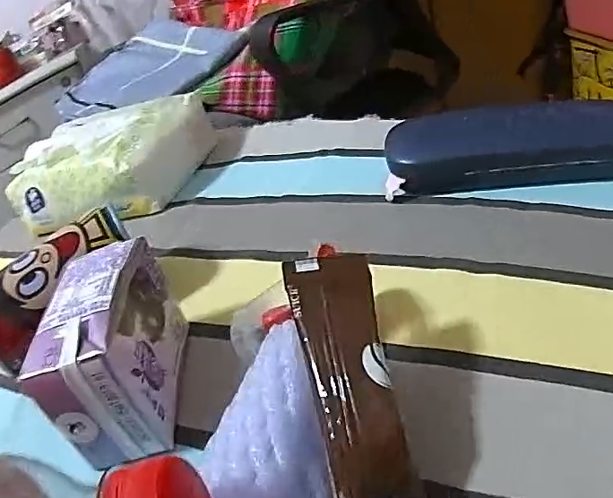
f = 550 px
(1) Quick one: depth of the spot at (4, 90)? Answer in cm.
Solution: 101.0
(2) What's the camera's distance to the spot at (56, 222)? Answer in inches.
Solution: 14.5
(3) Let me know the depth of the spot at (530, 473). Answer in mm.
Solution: 131
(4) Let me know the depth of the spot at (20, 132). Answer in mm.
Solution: 1043
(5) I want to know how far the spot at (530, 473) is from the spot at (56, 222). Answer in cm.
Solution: 34.8
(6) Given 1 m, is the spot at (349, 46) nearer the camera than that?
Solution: Yes.
